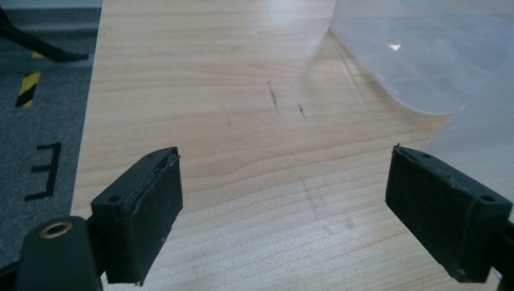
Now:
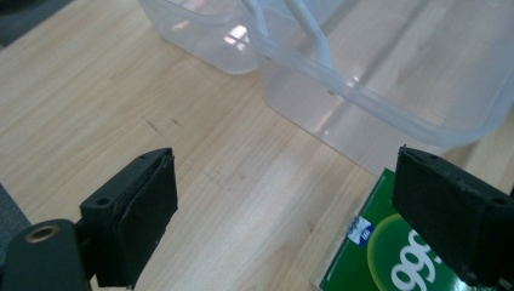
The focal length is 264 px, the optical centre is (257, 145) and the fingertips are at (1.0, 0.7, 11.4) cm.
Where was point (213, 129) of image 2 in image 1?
[340, 145]
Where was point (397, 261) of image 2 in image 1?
out of view
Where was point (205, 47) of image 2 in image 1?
[375, 65]
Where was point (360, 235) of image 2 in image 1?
out of view
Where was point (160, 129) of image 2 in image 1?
[280, 105]
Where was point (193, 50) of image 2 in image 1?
[361, 58]
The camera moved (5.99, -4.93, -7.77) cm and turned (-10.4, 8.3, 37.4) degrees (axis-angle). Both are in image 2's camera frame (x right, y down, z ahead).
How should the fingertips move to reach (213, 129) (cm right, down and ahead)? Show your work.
In image 1: (340, 145)
Lens distortion: small
With the camera's turn undone = (340, 145) rotated by (10.4, -8.3, -37.4) degrees = (272, 62)
Shift in y = 62 - 129 = -67 px
Pixels from centre = 62 - 145 = -83 px
Depth = (focal length * move down - pixels from centre * move ahead) / shift = (264 * (-4.93) - (-83) * (-7.77)) / (-67) = (-1301.52 - 644.91) / (-67) = -1946.43 / (-67) = 29.1 cm
Right of the camera = (x - centre x) * depth / focal length = (213 - 257) * 29.1 / 264 = -4.9 cm
Down from the camera = (y - centre y) * depth / focal length = (129 - 145) * 29.1 / 264 = -1.8 cm
From the fingertips = (right, down, depth) - fingertips = (-4.9, -1.8, 29.1) - (1.0, 0.7, 11.4) = (-5.9, -2.5, 17.7) cm
Would closing now pinch that exact spot? no
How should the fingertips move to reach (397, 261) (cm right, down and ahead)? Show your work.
In image 1: out of view, so can't triangulate
Depth ≈ 14.7 cm
Right of the camera = (x - centre x) * depth / focal length = (397 - 257) * 14.7 / 264 = 7.8 cm
Down from the camera = (y - centre y) * depth / focal length = (261 - 145) * 14.7 / 264 = 6.5 cm
From the fingertips = (right, down, depth) - fingertips = (7.8, 6.5, 14.7) - (1.0, 0.7, 11.4) = (6.8, 5.8, 3.3) cm
Would closing now pinch that exact spot? no
